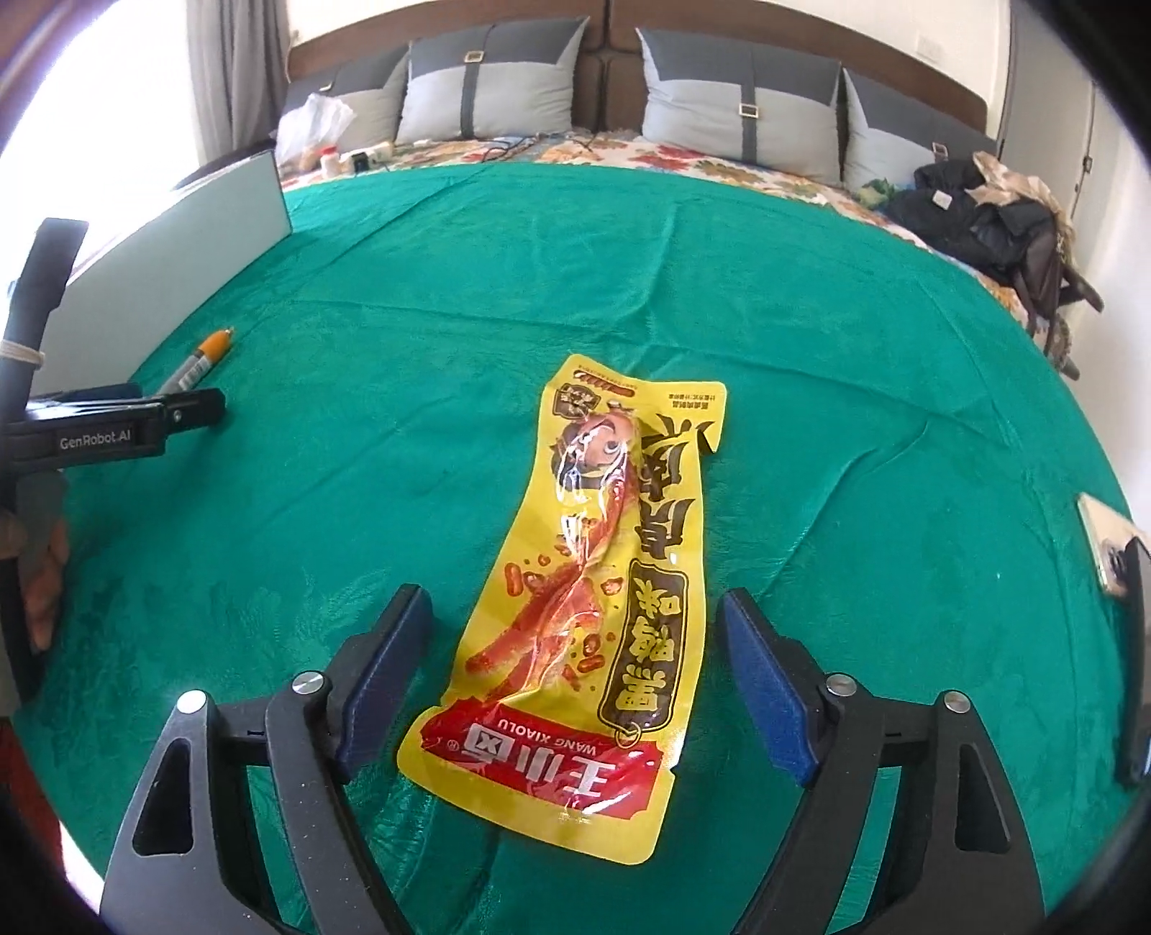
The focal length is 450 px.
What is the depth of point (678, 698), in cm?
9.9
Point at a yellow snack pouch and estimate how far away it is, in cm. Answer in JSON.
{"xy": [557, 725], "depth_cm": 9.6}
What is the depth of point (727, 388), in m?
0.18
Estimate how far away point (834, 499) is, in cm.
14.4
